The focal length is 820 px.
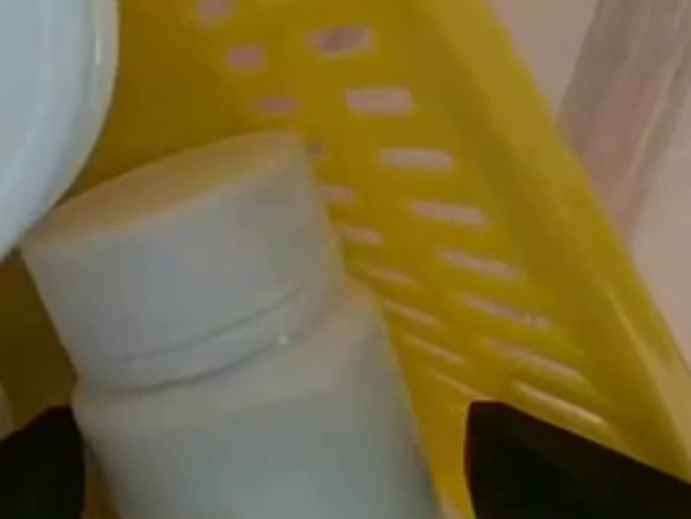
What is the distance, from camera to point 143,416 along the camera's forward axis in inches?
3.25

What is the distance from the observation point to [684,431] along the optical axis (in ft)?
0.291

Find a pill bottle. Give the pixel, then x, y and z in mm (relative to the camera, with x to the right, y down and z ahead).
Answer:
(249, 484), at (-10, 23, 84)

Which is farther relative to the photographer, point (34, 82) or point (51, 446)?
point (51, 446)

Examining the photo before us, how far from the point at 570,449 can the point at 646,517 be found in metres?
0.015

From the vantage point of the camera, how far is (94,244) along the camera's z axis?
0.260ft

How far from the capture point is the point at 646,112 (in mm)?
140

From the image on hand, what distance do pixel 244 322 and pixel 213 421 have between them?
0.035 ft

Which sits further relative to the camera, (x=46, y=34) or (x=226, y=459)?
(x=226, y=459)

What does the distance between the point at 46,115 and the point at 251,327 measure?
0.108 ft

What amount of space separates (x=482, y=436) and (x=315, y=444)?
0.091 ft

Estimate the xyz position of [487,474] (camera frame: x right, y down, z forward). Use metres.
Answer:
(0.017, 0.026, 0.103)

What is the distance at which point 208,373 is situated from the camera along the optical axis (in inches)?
3.25

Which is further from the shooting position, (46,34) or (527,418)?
(527,418)

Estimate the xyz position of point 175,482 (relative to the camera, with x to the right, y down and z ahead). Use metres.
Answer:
(-0.018, 0.023, 0.084)

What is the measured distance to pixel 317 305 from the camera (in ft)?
0.286

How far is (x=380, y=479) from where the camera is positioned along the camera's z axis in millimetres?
92

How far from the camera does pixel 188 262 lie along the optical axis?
8.0cm
